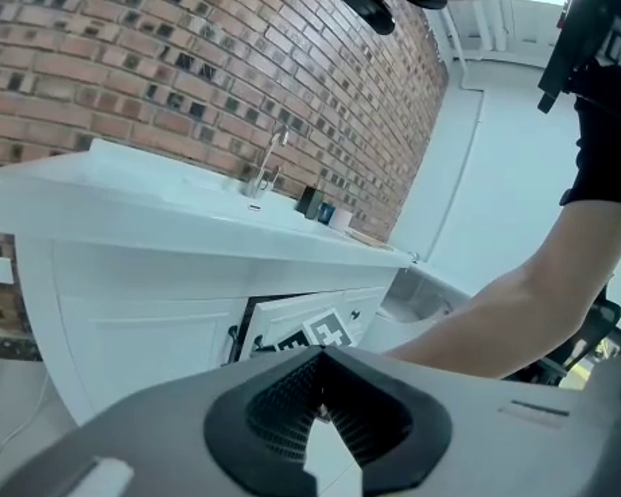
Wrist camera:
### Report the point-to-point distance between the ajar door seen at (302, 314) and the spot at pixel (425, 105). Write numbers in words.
One hundred seventy-eight centimetres

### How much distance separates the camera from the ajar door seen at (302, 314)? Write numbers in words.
Forty-seven centimetres

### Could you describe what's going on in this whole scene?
A black gripper is in front of a white kitchen counter with cabinets, a sink faucet and a few small items set against a wall. One cabinet door is slightly open. A person's bare forearm with a dark sleeve reaches in from the right.

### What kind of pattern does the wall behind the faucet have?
It has a brick pattern in mixed reddish-brown, tan and dark tones with pale mortar lines.

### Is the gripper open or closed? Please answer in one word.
Closed

